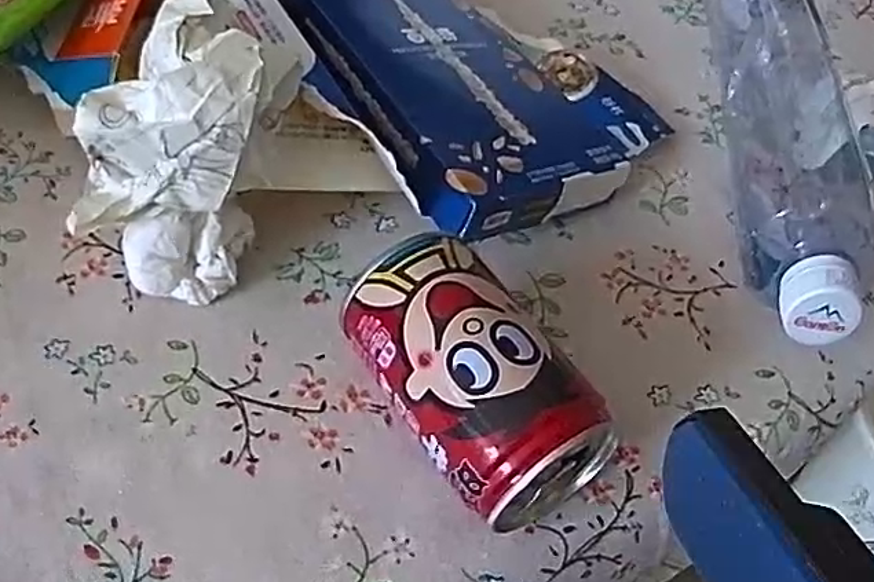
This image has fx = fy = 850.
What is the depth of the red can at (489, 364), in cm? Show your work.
Physical span ≈ 4.7 cm
Endpoints: (413, 431), (535, 325)
Apparent span = √((535 - 413)² + (431 - 325)²) = 162 px
Depth = focal length × physical span / apparent span = 850 × 4.7 / 162 = 24.7 cm
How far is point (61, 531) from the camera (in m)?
0.24
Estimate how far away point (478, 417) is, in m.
0.22
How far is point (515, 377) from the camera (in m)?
0.23
